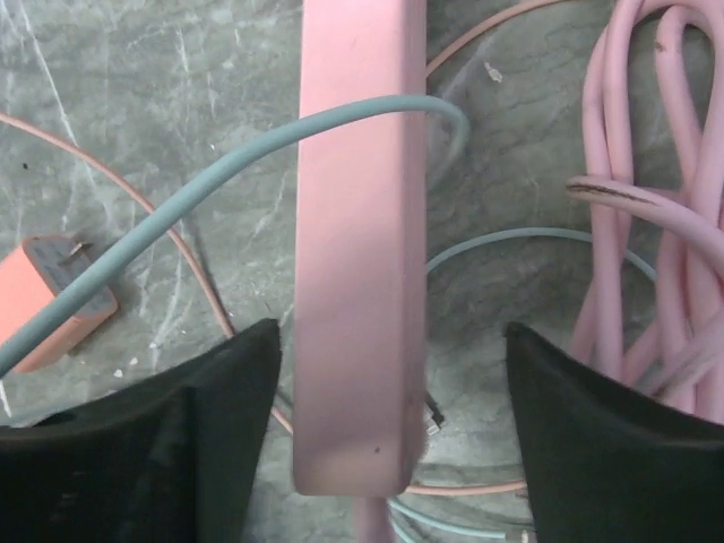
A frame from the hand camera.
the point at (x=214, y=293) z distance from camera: 216 millimeters
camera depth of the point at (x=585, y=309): 159 millimeters
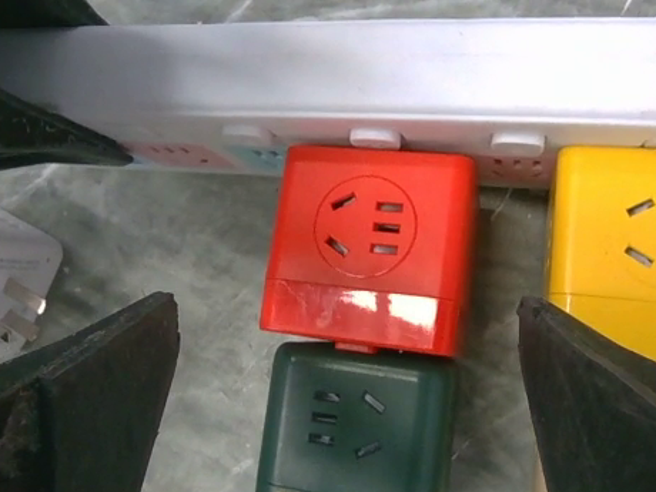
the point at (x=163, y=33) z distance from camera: 191 millimeters
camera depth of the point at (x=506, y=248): 233 millimeters
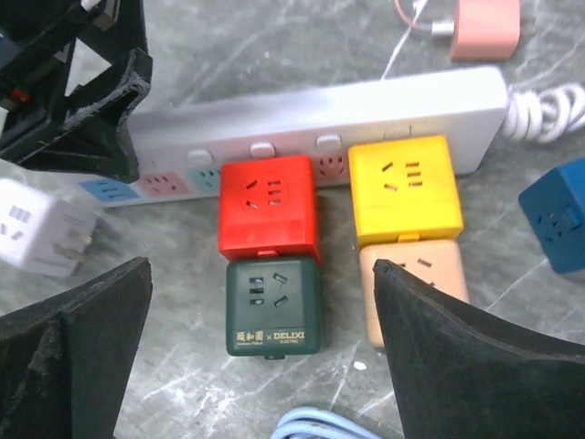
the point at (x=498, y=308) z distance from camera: 270 millimeters
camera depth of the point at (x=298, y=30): 348 millimeters
